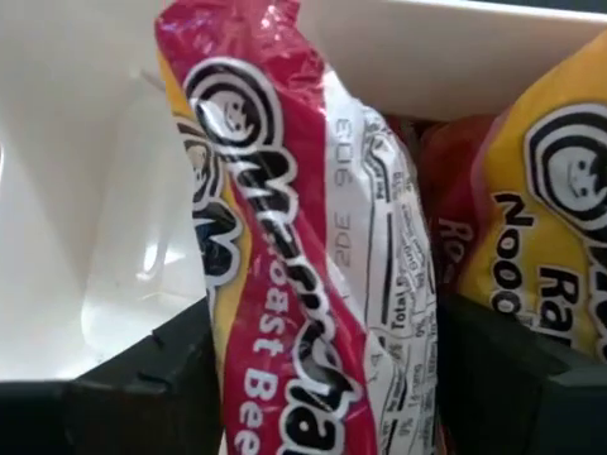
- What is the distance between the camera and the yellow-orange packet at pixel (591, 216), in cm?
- 7 cm
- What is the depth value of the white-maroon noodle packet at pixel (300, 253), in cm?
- 7 cm
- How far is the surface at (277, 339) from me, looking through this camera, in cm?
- 7 cm
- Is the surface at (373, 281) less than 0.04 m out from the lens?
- No
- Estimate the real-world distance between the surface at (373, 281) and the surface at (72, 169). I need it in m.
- 0.13 m
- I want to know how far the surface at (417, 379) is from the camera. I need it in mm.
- 74 mm
